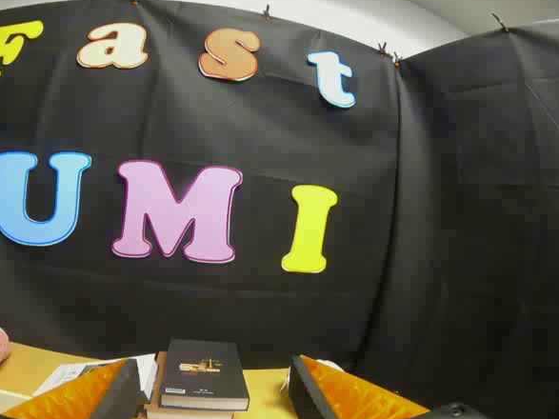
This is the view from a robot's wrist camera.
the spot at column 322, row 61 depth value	1059 mm
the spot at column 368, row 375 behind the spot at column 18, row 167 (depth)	350 mm
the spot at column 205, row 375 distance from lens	503 mm
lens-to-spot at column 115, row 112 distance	813 mm
